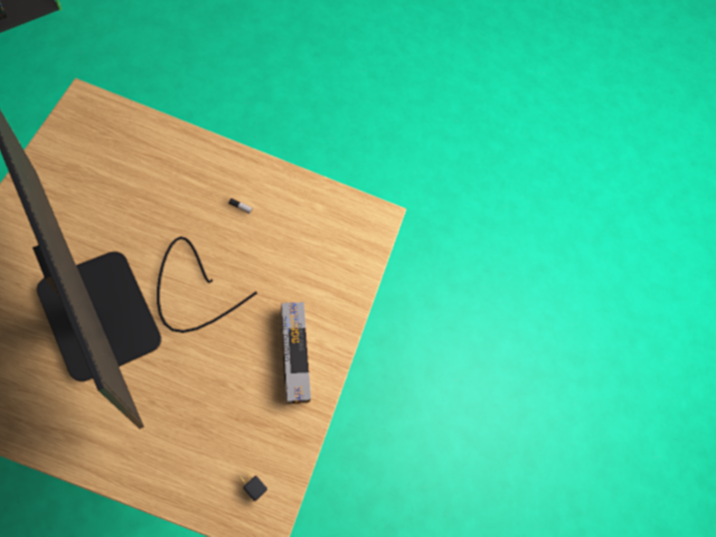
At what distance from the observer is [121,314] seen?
112.2 centimetres

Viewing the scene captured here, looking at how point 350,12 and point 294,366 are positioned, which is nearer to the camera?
point 294,366

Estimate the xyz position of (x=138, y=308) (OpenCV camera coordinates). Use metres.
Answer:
(-0.416, 0.075, 1.133)

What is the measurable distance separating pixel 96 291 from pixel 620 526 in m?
1.750

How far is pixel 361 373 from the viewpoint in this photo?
1.992 meters

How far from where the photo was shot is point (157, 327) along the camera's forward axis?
1.127 m

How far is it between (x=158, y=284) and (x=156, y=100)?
132.6 cm

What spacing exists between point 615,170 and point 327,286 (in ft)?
5.775

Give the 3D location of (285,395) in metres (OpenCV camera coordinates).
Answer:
(-0.135, 0.236, 1.119)

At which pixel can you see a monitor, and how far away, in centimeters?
(97, 274), 114.3 centimeters

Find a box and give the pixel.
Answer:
[295, 354]

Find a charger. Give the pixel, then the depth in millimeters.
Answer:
(254, 488), 1040 millimeters

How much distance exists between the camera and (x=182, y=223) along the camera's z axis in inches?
48.25

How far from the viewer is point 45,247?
71.4cm

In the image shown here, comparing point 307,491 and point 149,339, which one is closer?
point 149,339

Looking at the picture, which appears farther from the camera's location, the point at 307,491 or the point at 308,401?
the point at 307,491

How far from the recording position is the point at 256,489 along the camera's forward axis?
1.040 metres

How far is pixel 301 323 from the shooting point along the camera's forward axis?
3.777ft

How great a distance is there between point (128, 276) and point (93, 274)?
0.209 feet

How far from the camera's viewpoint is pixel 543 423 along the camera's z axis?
2040 mm
